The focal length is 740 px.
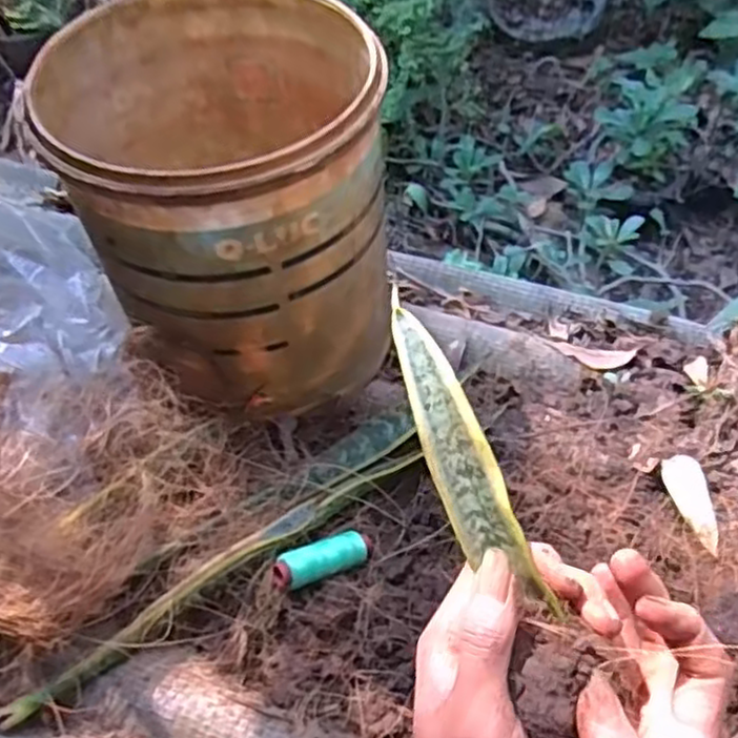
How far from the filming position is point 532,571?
0.872 ft

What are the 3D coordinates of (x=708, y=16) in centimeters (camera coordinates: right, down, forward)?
(94.4, -95.0, 219.5)

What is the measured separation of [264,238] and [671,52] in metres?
1.914

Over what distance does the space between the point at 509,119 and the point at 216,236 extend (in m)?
1.914

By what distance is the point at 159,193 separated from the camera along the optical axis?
362 millimetres

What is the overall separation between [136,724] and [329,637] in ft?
0.380

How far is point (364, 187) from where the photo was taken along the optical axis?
422 mm

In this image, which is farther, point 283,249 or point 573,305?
point 573,305

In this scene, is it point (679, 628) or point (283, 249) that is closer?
point (679, 628)

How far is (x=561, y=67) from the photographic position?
228.8cm

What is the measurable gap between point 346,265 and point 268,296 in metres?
0.049

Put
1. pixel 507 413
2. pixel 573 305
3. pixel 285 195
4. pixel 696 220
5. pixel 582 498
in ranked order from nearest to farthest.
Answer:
1. pixel 285 195
2. pixel 582 498
3. pixel 507 413
4. pixel 573 305
5. pixel 696 220

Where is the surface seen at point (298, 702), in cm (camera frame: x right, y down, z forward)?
(-3.8, 17.8, 37.4)

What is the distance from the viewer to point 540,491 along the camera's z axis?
43.9cm

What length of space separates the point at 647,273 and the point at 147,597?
1.697m

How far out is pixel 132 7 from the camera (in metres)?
0.470

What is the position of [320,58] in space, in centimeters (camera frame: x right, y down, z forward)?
(-2.7, -18.3, 49.4)

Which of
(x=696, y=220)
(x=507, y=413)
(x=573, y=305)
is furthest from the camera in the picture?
(x=696, y=220)

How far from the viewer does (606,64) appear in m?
2.276

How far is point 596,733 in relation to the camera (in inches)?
9.30

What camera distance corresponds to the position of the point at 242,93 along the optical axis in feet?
1.711

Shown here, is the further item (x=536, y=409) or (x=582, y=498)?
(x=536, y=409)

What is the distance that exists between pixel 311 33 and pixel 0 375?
10.78 inches
